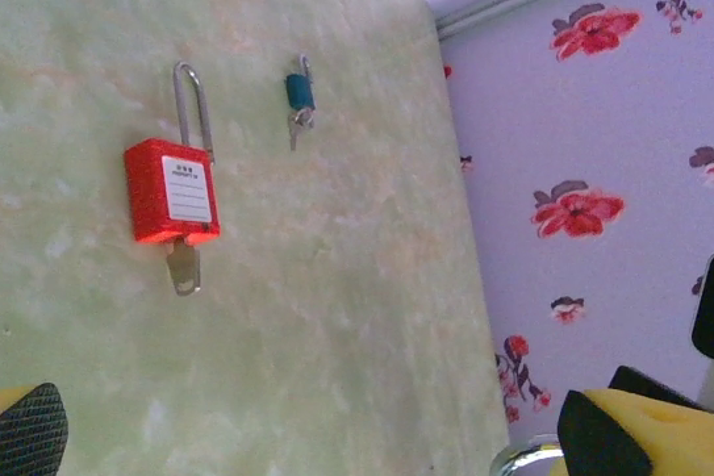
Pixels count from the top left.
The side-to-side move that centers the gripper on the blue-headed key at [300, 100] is 0.5 inches to the left.
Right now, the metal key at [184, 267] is 6.4 inches from the gripper tips.
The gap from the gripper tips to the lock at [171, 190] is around 6.4 inches.
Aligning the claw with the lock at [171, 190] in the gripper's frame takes 2.6 inches to the left and 1.2 inches down.
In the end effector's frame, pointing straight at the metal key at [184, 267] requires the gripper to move down.
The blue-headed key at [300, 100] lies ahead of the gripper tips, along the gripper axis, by 12.3 inches.
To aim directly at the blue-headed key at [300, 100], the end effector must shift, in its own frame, down.
